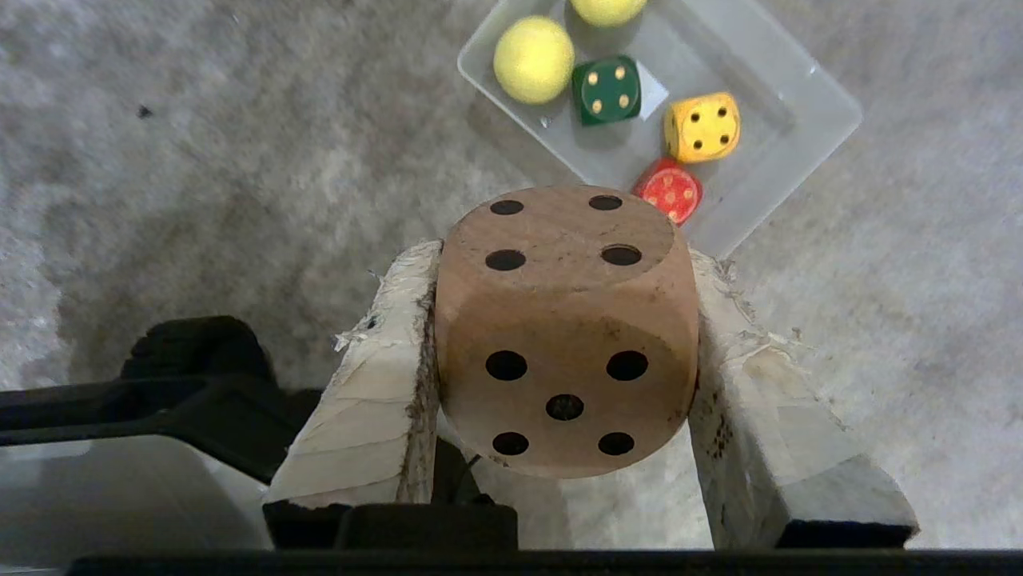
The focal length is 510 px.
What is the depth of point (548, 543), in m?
0.58
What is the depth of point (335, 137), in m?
0.47
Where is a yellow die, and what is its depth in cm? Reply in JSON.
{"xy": [701, 118], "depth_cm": 40.6}
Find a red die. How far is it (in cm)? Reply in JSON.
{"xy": [669, 189], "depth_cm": 42.3}
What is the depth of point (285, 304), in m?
0.52
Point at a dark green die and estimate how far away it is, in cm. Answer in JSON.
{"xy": [605, 78], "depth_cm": 40.1}
